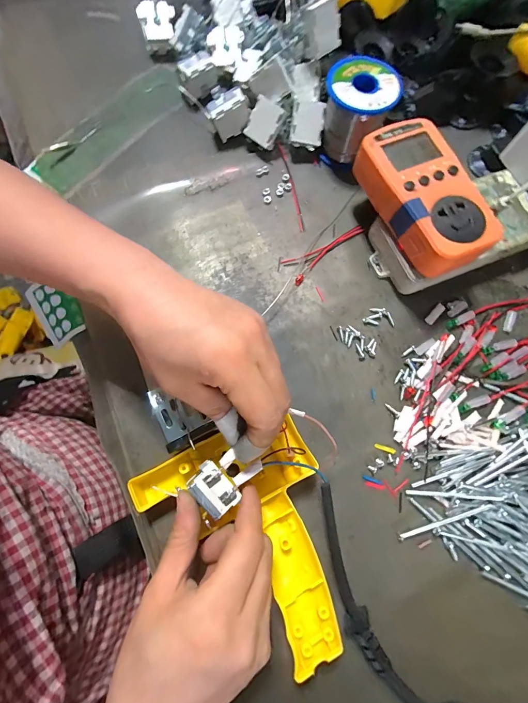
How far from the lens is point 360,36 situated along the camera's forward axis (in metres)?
0.345

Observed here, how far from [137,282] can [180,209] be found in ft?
0.541

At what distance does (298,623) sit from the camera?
0.202 meters

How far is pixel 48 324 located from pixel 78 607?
23.1cm

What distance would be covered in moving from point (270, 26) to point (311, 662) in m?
0.547

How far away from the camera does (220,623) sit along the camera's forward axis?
150 mm

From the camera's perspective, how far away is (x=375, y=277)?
0.298m

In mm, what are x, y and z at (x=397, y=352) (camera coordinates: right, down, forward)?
(118, 1, 280)

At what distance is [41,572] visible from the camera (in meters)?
0.213

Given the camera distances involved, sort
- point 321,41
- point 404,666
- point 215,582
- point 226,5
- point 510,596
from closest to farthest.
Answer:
1. point 215,582
2. point 404,666
3. point 510,596
4. point 321,41
5. point 226,5

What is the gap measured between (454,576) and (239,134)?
0.439m

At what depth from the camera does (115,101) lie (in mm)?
337

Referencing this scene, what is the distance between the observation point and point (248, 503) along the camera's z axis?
19.3 cm

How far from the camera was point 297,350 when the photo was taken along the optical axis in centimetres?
27.6

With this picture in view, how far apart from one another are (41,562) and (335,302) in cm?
29.7

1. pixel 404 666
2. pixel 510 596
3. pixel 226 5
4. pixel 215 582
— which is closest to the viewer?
pixel 215 582

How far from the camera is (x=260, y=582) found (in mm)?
171

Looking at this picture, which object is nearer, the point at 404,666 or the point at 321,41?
the point at 404,666

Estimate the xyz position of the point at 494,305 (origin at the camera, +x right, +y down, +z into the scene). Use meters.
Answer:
(0.214, -0.043, 0.294)

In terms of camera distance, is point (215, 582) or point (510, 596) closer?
point (215, 582)

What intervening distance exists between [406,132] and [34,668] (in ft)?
1.516

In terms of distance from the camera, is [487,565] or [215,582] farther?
[487,565]

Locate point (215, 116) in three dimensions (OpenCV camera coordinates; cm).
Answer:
(-4.8, -22.9, 30.8)
